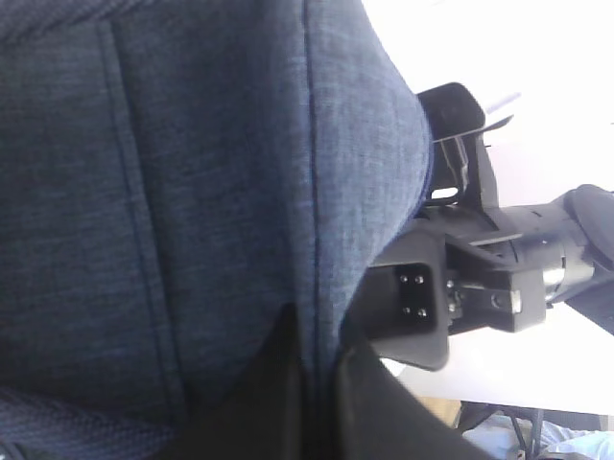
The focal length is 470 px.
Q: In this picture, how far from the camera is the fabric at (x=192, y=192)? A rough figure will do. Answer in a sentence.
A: Relative to the camera, the fabric at (x=192, y=192) sits at a depth of 5 in.
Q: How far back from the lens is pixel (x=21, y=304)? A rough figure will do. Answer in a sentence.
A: Pixel (x=21, y=304) lies at roughly 4 in from the camera.
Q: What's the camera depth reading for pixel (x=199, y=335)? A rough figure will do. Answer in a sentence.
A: The distance between the lens and pixel (x=199, y=335) is 5 in.
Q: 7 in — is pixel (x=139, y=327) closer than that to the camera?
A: Yep
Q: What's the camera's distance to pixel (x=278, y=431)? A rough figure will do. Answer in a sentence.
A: Pixel (x=278, y=431) sits 3 in from the camera.
